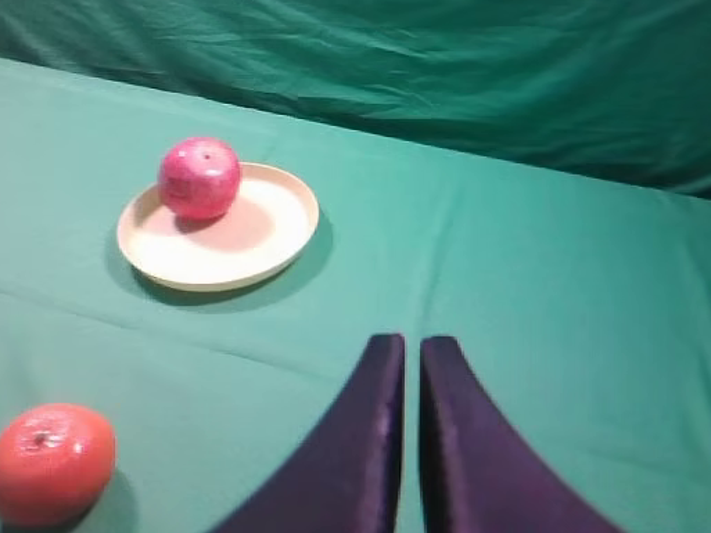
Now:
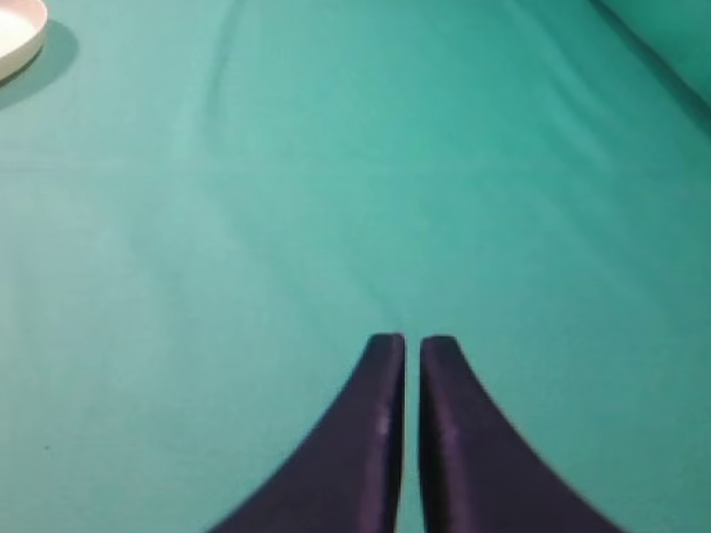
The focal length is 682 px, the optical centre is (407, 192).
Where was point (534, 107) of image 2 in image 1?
[680, 388]
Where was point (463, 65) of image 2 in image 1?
[628, 323]
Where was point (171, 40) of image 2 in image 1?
[401, 244]
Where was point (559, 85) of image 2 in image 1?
[708, 366]
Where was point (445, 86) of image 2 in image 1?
[609, 345]
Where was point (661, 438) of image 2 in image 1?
out of view
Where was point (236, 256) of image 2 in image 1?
hidden
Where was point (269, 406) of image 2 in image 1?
out of view
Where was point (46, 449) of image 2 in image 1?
out of view
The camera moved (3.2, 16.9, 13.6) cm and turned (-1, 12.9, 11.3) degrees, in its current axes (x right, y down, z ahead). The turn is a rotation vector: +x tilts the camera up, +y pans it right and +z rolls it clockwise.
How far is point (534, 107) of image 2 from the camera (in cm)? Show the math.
Match in image 1: (680, 388)
Lens distortion: small
Corrected for the turn = (680, 388) rotated by (1, -12.9, -11.3) degrees = (543, 324)
Parallax in y = 324 − 107 = 217 px
Pixels from centre = 324 − 192 = 132 px
Depth = (focal length × move down − pixels from centre × move ahead) / parallax = (682 × 16.9 − 132 × 13.6) / 217 = (11525.8 − 1795.2) / 217 = 9730.6 / 217 = 44.8 cm
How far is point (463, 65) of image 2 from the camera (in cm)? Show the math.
Match in image 1: (628, 323)
Lens distortion: small
Corrected for the turn = (628, 323) rotated by (1, -12.9, -11.3) degrees = (487, 276)
Parallax in y = 276 − 65 = 211 px
Pixels from centre = 276 − 192 = 84 px
Depth = (focal length × move down − pixels from centre × move ahead) / parallax = (682 × 16.9 − 84 × 13.6) / 211 = (11525.8 − 1142.4) / 211 = 10383.4 / 211 = 49.2 cm
